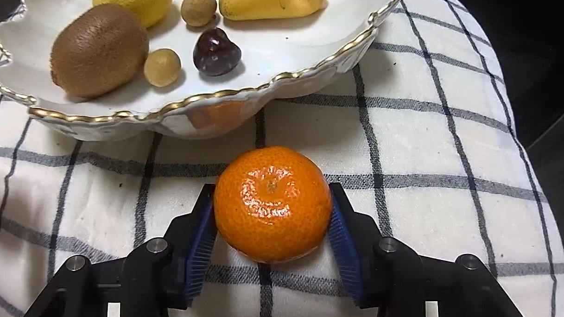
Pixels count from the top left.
Disregarding distance from the camera, which is smaller: the dark plum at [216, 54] or the kiwi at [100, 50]?
the dark plum

Answer right or left: where is the dark plum relative to the white checked cloth at [415, 132] in the photo?
left

To get the kiwi over to the white checked cloth at [415, 132], would it have to go right or left in the image?
right

In this photo, would you say the white checked cloth at [415, 132] is down or up from the dark plum?
down

